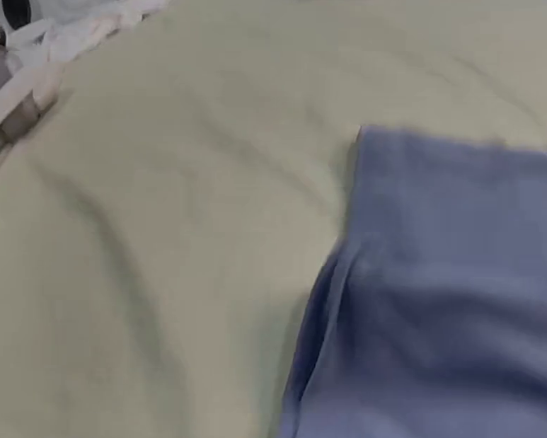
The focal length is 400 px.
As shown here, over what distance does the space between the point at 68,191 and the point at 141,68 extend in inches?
9.60

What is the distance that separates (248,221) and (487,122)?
0.220 meters

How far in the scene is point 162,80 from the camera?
0.454 meters

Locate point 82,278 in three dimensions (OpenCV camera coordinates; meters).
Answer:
(-0.129, 0.034, 0.253)

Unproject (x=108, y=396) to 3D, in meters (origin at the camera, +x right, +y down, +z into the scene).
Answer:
(-0.092, 0.086, 0.192)

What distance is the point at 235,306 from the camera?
21.6 cm

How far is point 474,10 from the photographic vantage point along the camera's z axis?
1.890 feet

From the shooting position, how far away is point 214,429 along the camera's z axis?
170 millimetres

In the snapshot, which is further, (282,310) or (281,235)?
(281,235)

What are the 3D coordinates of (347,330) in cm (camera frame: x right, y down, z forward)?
(3.3, 5.1, 17.7)

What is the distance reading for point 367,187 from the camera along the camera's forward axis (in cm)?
25.6

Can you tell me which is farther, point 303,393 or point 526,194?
point 526,194

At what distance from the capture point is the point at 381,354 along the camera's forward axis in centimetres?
16.7

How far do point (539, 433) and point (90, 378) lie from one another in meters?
0.227

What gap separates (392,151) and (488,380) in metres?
0.178

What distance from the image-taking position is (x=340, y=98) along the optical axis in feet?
1.170

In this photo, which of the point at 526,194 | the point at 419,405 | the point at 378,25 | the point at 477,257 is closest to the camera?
the point at 419,405

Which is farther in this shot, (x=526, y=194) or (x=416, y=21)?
(x=416, y=21)

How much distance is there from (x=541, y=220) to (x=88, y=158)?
1.227 ft

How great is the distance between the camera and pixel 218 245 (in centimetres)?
24.9

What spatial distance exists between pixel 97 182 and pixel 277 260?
0.187 metres

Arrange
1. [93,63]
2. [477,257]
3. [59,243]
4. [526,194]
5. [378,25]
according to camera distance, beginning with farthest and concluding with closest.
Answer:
[93,63], [378,25], [59,243], [526,194], [477,257]

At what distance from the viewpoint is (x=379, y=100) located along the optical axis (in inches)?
13.68
